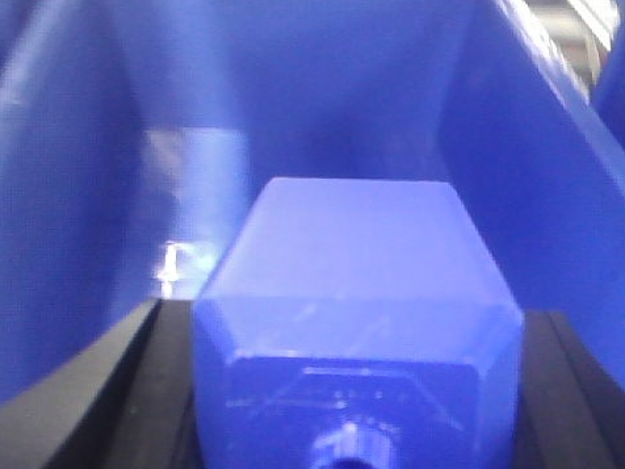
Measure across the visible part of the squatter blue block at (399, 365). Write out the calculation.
Real size ≈ 4.1 cm
Edge pixels: (196, 365), (516, 365)
Apparent size = 516 - 196 = 320 px
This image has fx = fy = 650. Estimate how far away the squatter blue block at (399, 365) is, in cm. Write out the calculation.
Depth = focal length × real size / apparent size = 650 × 4.1 / 320 = 8.3 cm
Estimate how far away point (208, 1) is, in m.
0.519
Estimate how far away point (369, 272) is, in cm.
9.1
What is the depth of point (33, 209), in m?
0.345
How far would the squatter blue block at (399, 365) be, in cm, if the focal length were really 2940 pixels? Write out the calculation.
Depth = focal length × real size / apparent size = 2940 × 4.1 / 320 = 37.7 cm
